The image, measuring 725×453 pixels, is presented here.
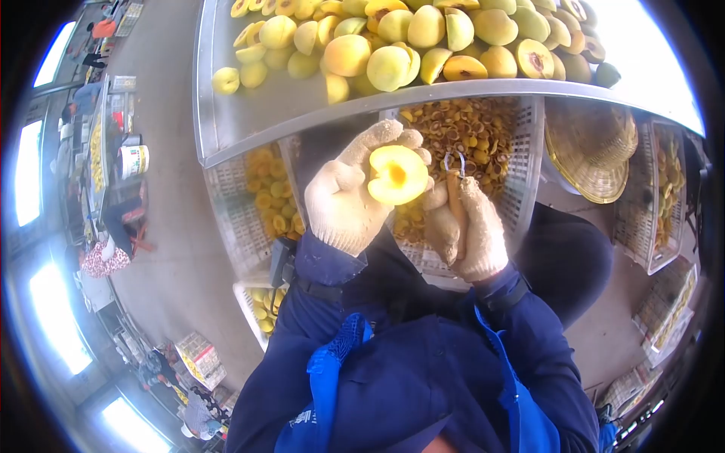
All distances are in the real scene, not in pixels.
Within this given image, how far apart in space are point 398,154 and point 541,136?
1.196 ft

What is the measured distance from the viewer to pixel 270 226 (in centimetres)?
83.0

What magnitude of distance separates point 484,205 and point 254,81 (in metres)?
0.456

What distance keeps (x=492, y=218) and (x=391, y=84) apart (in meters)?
0.205

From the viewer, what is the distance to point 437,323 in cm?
27.8

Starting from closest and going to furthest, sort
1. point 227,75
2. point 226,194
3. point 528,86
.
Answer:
point 528,86
point 227,75
point 226,194

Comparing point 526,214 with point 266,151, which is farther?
point 266,151

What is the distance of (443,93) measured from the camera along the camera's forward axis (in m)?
0.257

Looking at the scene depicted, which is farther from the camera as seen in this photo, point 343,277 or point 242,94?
point 242,94

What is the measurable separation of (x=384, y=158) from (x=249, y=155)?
0.754 m

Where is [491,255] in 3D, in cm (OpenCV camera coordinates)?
(15.6, 4.0, 24.8)

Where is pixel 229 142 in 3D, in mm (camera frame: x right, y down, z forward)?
(-291, -177, 432)

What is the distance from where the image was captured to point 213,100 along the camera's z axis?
42.2cm

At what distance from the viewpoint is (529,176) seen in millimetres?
396

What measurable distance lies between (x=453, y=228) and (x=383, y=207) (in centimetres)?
8.8

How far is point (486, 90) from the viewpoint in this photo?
0.239m

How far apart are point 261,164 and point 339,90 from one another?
1.965ft

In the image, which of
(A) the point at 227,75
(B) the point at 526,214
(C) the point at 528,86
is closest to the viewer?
(C) the point at 528,86

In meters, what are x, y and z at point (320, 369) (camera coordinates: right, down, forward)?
(-0.046, 0.162, 0.217)

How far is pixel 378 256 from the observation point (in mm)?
479

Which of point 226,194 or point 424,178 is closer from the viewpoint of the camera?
point 424,178

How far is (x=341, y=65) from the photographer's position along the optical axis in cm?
25.6

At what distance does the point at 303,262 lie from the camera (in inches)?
10.61
